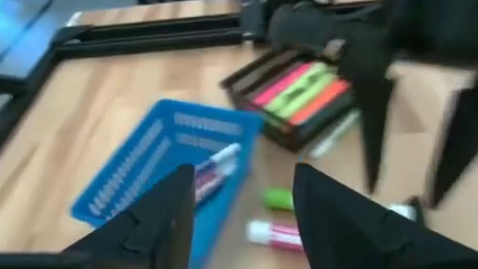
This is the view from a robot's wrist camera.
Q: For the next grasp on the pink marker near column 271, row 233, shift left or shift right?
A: right
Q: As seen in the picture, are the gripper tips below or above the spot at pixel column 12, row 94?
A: below
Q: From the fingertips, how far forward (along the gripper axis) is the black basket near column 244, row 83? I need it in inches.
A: 12.2in
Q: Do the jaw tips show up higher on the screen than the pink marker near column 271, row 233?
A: yes
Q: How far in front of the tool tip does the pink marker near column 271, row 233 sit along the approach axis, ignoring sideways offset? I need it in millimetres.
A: 148mm
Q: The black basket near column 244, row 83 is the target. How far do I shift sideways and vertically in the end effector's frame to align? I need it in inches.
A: 1.0in to the right, 1.9in down
